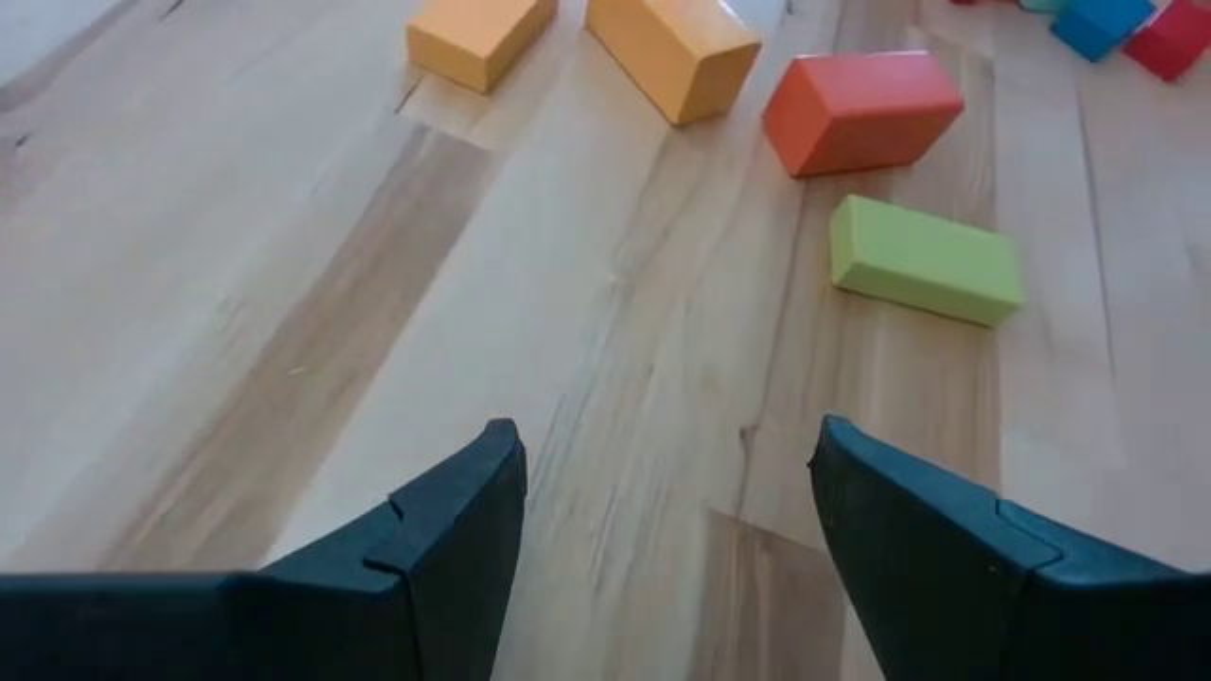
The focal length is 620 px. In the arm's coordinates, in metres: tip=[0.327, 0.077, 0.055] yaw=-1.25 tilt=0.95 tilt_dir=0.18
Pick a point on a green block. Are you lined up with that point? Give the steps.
Green block: pixel (924, 260)
Going straight down, the gripper lands at: (616, 533)
Gap right in the picture ≈ 0.097 m
Gap up in the picture ≈ 0.087 m
Picture right, in the arm's axes = (cos(yaw), sin(yaw)) = (cos(-1.25), sin(-1.25)) = (0.315, -0.949)
Picture up, in the arm's axes = (-sin(yaw), cos(yaw)) = (0.949, 0.315)
Move = gap right · picture right + gap up · picture up = 0.097 · (0.315, -0.949) + 0.087 · (0.949, 0.315) = (0.113, -0.065) m
New position = tip + move = (0.327, 0.077) + (0.113, -0.065) = (0.440, 0.012) m
Distance to move = √(0.113² + (-0.065)²) = 0.130 m
Lined up (within 0.02 m)? 0.130 ≥ 0.02, so no
